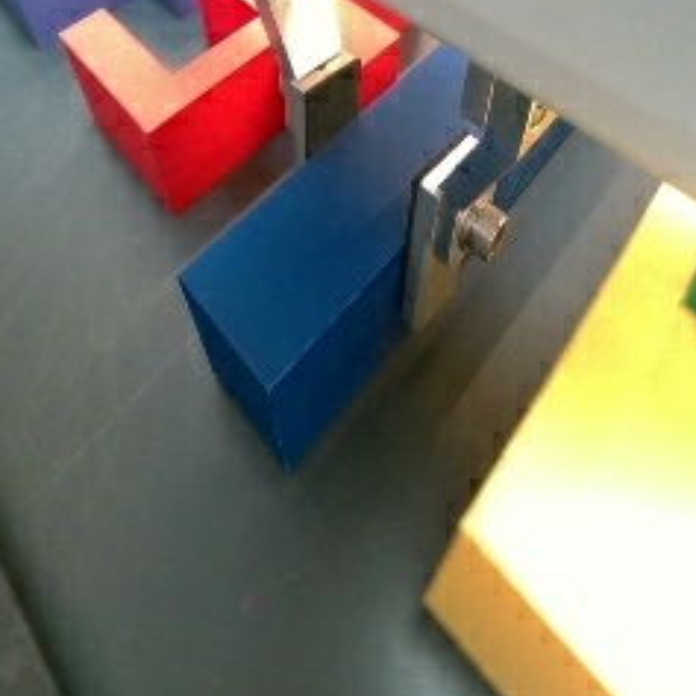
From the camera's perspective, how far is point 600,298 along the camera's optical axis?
0.311ft

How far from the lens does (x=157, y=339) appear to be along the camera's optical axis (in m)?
0.155

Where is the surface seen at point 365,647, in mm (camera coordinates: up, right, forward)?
(-57, 4, 117)

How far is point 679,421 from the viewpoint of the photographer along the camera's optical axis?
0.274ft

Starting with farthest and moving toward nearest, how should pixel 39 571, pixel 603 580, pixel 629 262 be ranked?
pixel 39 571 > pixel 629 262 > pixel 603 580

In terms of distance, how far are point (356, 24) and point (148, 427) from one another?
0.136m

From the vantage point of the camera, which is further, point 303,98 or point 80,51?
point 80,51

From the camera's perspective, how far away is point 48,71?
0.715ft

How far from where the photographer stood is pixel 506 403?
14.5 cm

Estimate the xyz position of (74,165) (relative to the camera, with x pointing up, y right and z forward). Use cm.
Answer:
(5.8, -11.5, 19.0)

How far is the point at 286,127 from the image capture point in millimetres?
200

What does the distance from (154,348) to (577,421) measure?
12.8 centimetres

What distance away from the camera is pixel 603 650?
0.068m

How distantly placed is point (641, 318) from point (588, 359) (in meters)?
0.015

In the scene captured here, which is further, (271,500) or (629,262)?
(271,500)

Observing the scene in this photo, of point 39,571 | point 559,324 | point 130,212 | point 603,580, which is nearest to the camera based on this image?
point 603,580

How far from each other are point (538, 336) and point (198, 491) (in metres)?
0.115

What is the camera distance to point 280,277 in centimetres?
11.5

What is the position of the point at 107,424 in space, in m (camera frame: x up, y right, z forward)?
(-0.018, -0.075, 0.142)

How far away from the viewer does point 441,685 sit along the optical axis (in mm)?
113

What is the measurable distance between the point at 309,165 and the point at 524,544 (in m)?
0.092

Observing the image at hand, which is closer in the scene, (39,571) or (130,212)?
(39,571)
